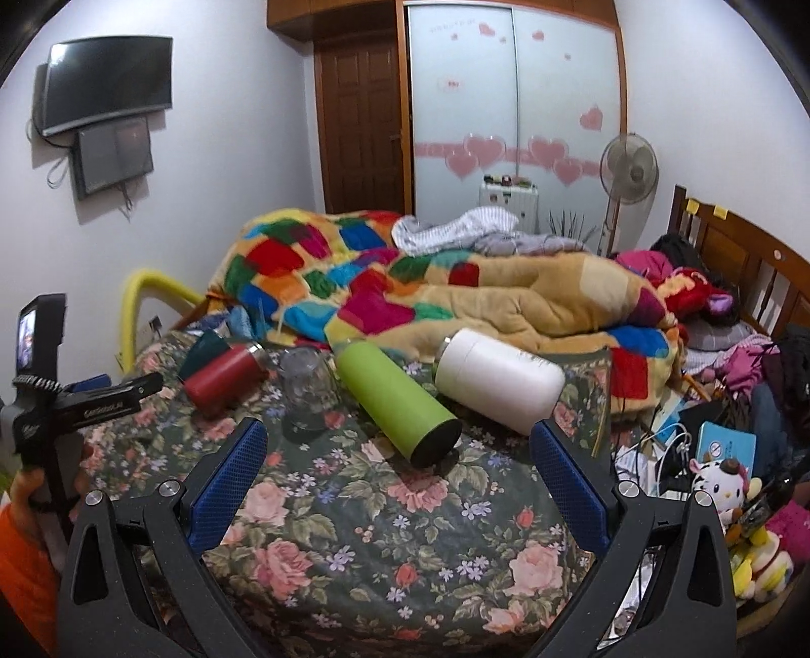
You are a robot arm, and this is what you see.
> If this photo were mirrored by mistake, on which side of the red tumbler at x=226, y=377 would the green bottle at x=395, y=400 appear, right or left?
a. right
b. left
b. left
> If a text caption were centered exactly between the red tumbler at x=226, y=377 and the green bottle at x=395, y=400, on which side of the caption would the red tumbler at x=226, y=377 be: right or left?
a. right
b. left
b. left
